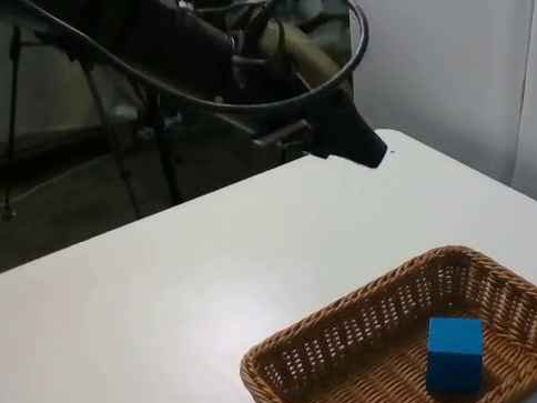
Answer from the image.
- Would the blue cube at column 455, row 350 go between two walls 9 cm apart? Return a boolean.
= True
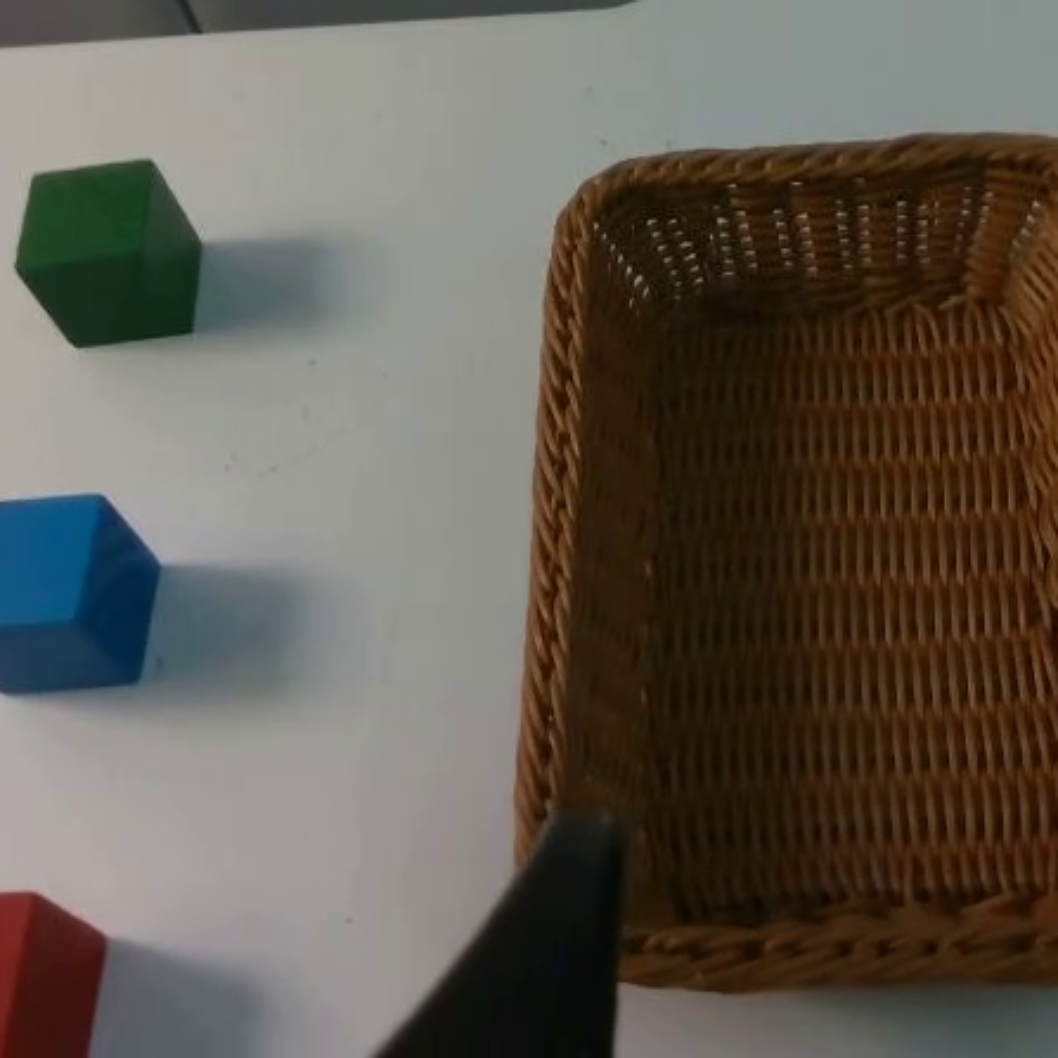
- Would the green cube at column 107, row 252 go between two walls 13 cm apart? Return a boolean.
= True
